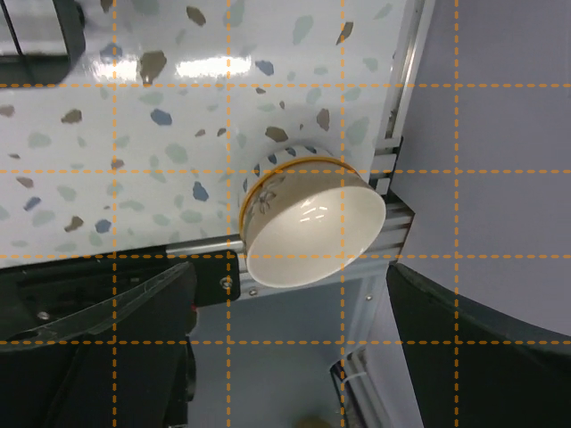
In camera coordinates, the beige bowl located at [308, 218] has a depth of 31.0 cm.
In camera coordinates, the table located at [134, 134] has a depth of 26.5 cm.
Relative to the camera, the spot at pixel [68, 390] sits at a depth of 6.5 cm.
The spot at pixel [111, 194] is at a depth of 29.0 cm.
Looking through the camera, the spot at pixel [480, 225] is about 30.1 cm away.
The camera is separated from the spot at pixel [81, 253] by 31.7 cm.
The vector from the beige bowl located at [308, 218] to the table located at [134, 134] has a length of 15.5 cm.
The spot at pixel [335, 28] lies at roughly 25.8 cm from the camera.
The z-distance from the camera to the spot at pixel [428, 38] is 31.6 cm.
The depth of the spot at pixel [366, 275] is 44.9 cm.
